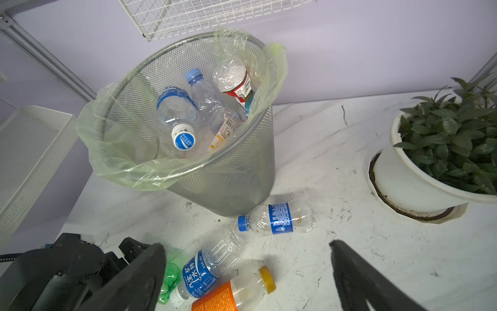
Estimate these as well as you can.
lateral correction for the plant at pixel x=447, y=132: 11 in right
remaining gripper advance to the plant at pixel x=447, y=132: 6 in
